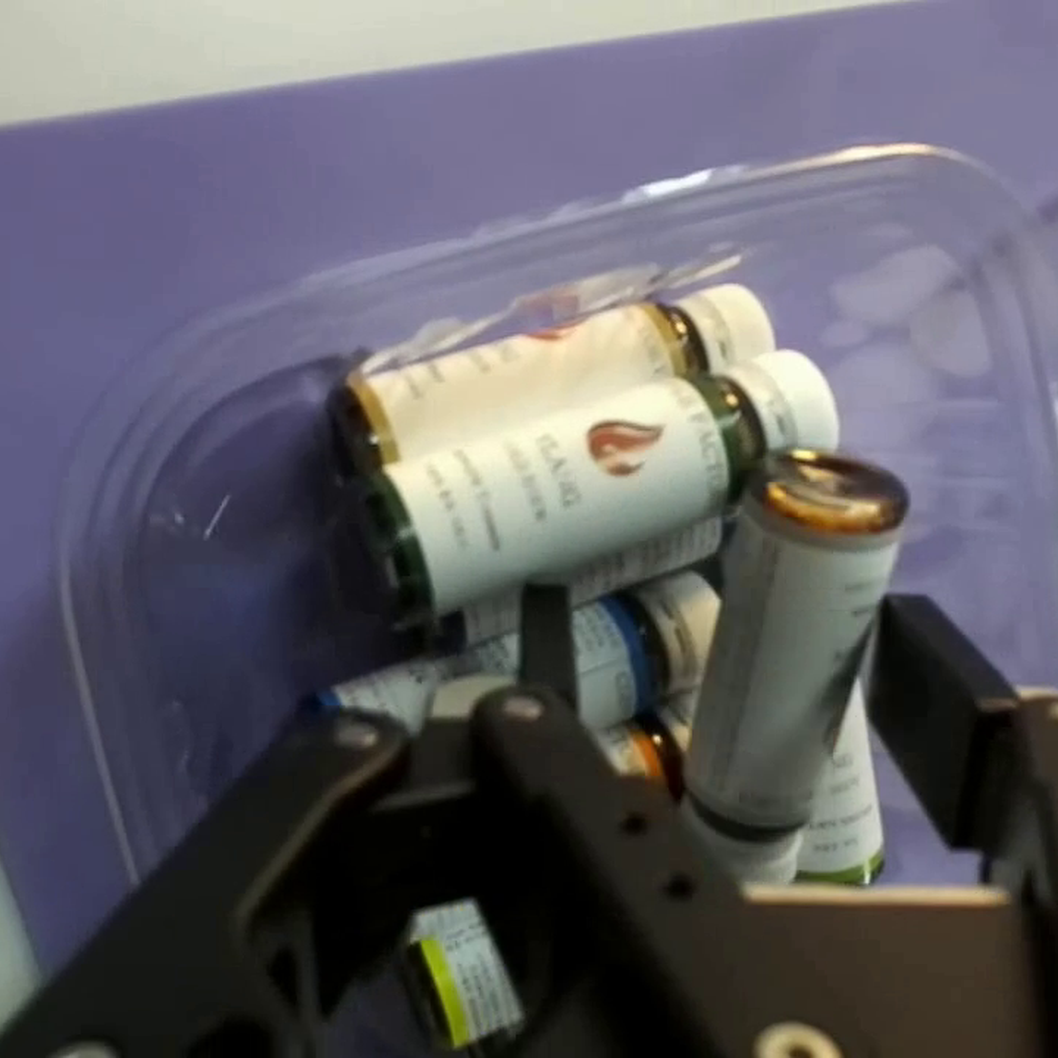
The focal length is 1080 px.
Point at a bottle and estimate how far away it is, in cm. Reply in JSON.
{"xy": [426, 406], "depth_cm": 17.1}
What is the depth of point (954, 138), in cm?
22.5
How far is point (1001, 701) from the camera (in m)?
0.131
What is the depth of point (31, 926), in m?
0.183
